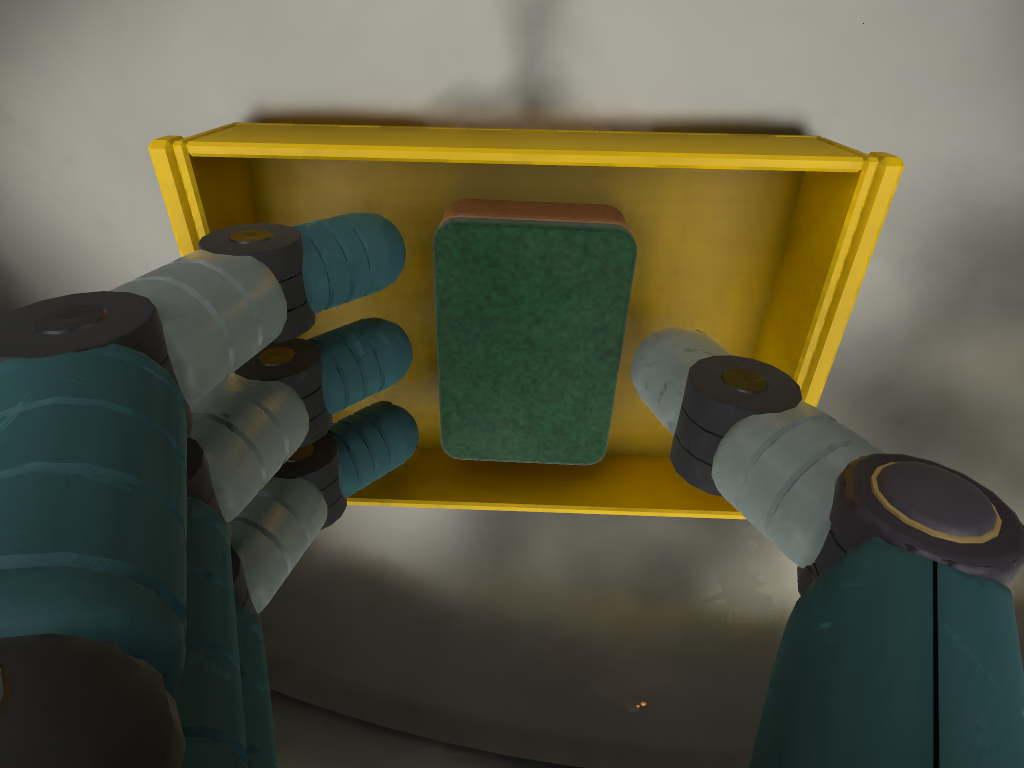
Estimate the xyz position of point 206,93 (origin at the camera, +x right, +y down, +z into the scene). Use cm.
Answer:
(-10.3, -9.8, 19.1)

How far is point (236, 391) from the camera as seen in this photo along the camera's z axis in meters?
0.154

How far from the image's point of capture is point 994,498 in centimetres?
12.2

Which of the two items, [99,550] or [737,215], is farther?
[737,215]

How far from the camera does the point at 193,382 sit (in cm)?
12.1

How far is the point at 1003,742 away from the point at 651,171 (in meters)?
0.170

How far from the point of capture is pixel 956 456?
0.856 ft

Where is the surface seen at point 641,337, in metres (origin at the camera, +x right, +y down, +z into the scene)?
(0.052, -0.019, 0.230)

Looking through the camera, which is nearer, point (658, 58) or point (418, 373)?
point (658, 58)

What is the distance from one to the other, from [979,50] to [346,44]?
199mm

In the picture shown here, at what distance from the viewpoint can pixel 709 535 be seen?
0.293m

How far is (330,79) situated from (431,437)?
0.146m

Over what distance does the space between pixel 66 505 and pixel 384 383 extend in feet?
0.417

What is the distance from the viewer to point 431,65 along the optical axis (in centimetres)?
18.5

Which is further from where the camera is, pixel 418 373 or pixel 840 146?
pixel 418 373

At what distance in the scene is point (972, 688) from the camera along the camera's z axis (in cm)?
8.6

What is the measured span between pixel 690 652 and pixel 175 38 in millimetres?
386

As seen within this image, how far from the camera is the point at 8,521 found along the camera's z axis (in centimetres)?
6.3

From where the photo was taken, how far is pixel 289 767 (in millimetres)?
366

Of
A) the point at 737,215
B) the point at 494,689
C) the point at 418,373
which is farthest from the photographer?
the point at 494,689

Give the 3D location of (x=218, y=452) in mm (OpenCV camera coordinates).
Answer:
(-71, 17, 138)

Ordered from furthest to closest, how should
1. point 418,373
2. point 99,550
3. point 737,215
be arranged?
point 418,373 > point 737,215 > point 99,550

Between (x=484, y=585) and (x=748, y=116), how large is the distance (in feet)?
0.847
